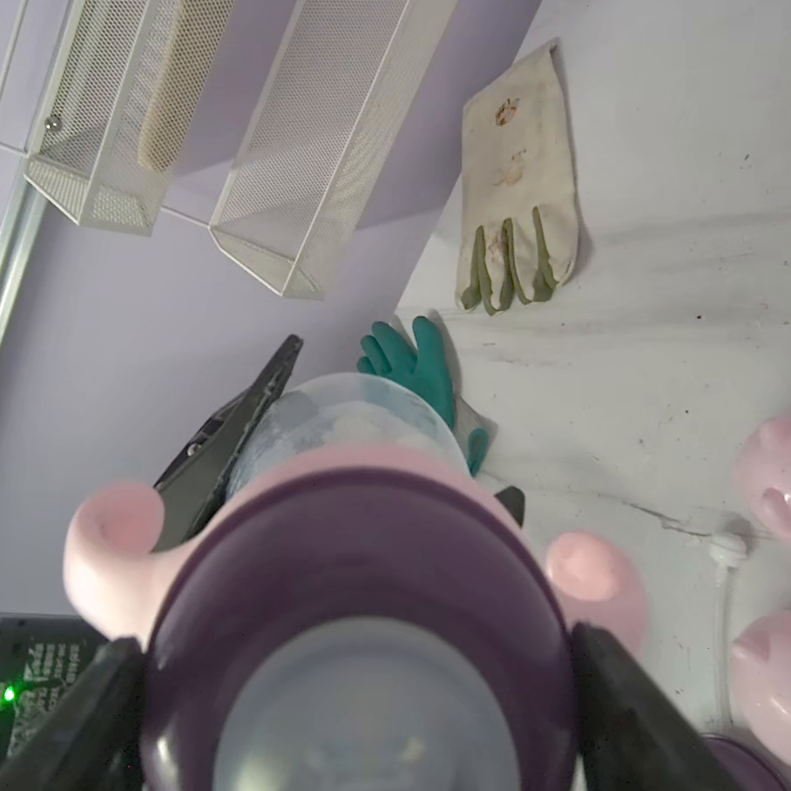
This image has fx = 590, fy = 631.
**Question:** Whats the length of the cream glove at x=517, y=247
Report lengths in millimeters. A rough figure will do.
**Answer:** 237

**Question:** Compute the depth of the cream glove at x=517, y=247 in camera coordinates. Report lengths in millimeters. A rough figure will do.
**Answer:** 538

